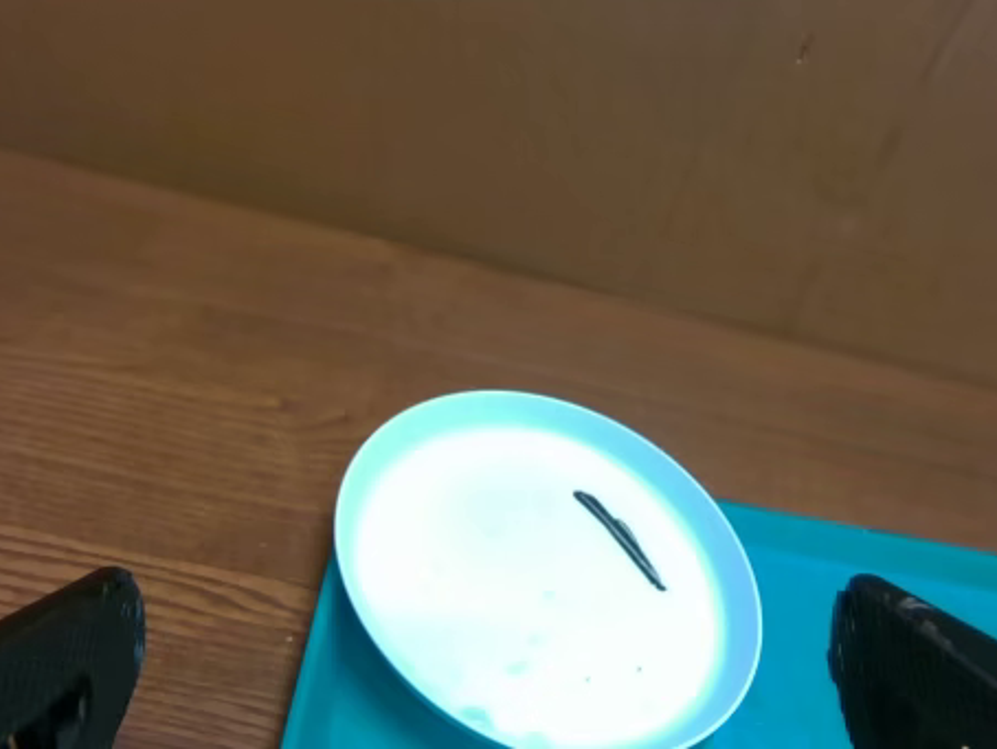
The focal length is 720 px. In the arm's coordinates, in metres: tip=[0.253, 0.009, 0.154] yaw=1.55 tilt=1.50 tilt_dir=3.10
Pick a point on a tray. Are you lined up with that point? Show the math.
Tray: pixel (356, 708)
Spot straight below the gripper: below the image
Gap right in the image ≈ -0.003 m
Gap up in the image ≈ 0.086 m
Image right, in the arm's axes = (cos(yaw), sin(yaw)) = (cos(1.55), sin(1.55)) = (0.021, 1.000)
Image up, in the arm's axes = (-sin(yaw), cos(yaw)) = (-1.000, 0.021)
Move = gap right * image right + gap up * image up = -0.003 * (0.021, 1.000) + 0.086 * (-1.000, 0.021) = (-0.086, -0.001) m
Goal = tip + move = (0.253, 0.009) + (-0.086, -0.001) = (0.167, 0.008) m
Distance to move = sqrt((-0.086)^2 + (-0.001)^2) = 0.086 m
Lined up (within 0.02 m)? 0.086 >= 0.02, so no
